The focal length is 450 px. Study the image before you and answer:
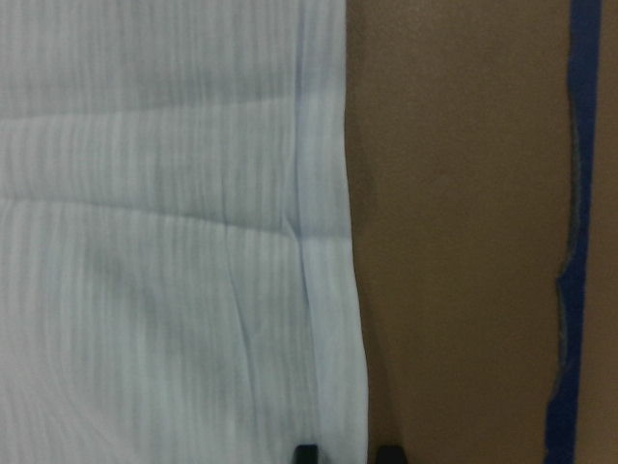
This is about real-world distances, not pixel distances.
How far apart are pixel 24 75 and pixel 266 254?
103 millimetres

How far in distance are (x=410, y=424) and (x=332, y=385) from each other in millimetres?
30

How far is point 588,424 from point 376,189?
0.346 feet

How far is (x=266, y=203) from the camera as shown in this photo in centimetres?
14.9

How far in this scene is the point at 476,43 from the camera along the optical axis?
14.7 centimetres

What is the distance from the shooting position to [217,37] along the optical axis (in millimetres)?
149

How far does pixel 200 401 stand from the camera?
0.150 metres

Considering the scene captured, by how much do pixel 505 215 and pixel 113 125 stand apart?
0.442 feet

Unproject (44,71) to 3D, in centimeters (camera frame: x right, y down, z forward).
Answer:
(-9.1, -5.4, 15.2)

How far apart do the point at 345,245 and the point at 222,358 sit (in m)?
0.056

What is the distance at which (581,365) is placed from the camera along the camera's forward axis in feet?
0.485

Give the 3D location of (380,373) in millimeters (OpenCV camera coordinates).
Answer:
(24, 48, 150)

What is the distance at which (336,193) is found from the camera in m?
0.147

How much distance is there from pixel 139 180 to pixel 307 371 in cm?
8.6

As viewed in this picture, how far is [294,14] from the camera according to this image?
14.7 cm

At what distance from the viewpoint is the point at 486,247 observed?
0.148 m

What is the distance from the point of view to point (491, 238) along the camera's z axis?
0.148 meters

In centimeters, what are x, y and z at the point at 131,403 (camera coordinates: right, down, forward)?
(-6.0, 5.8, 15.0)
